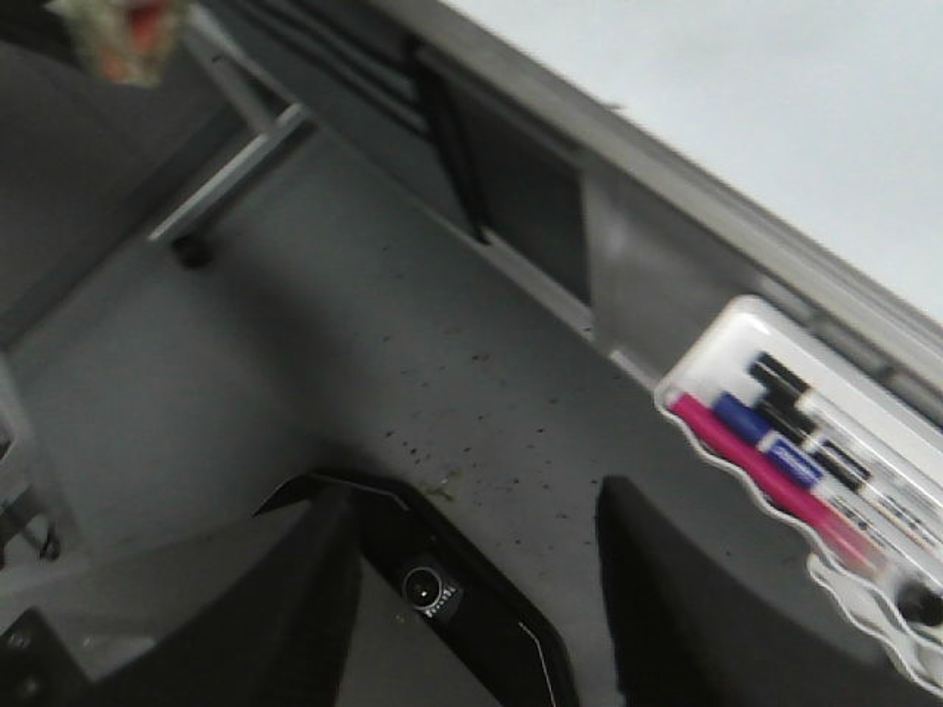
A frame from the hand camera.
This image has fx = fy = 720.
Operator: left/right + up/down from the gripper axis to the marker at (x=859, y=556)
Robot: 195 millimetres right and 160 millimetres down
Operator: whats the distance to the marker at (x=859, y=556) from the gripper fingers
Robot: 324 millimetres
